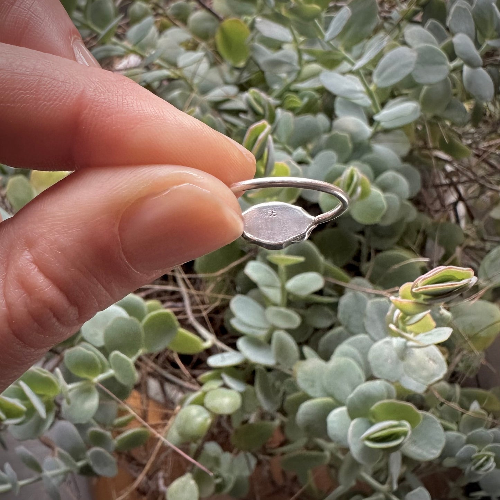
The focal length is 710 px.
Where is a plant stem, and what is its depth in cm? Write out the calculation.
Location: (358, 72)
Opposite edges: (316, 20), (381, 110)
Apparent size = sqrt((381 - 316)^2 + (110 - 20)^2) = 111 px
Physical size: about 3.3 cm
Depth = focal length * physical size / apparent size = 710 * 3.3 / 111 = 21.1 cm
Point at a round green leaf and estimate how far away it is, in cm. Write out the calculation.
Location: (394, 268)
Opposite edges: (371, 273), (422, 263)
Apparent size = sqrt((422 - 371)^2 + (273 - 263)^2) = 52 px
Physical size: about 1.5 cm
Depth = focal length * physical size / apparent size = 710 * 1.5 / 52 = 20.5 cm
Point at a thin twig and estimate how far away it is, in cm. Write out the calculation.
Location: (154, 430)
Opposite edges: (97, 384), (211, 475)
Apparent size = sqrt((211 - 97)^2 + (475 - 384)^2) = 146 px
Physical size: about 3.9 cm
Depth = focal length * physical size / apparent size = 710 * 3.9 / 146 = 19.0 cm
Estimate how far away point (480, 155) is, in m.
0.23
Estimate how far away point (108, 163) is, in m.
0.17
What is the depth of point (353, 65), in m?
0.21
